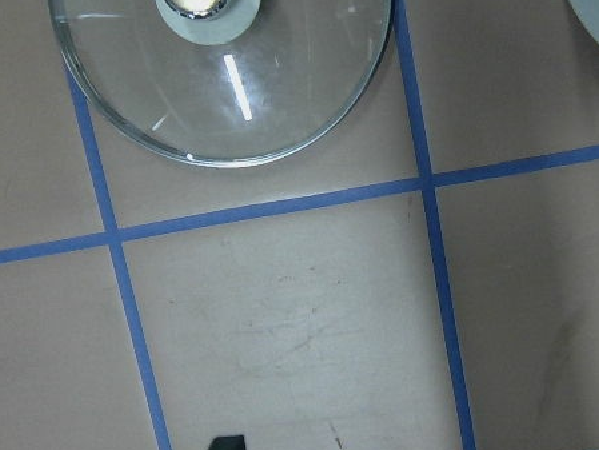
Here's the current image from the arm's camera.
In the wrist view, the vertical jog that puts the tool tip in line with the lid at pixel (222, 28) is 159 millimetres up.
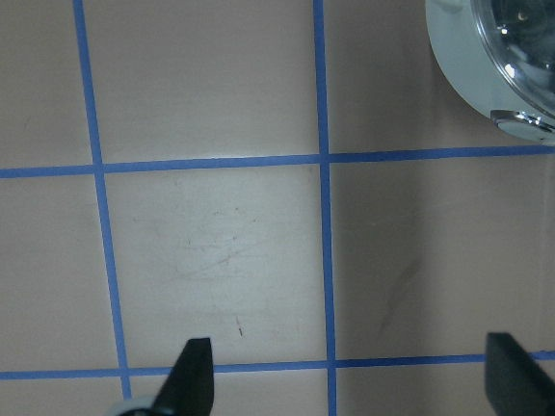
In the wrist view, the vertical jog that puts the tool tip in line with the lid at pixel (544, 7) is 193 millimetres up.
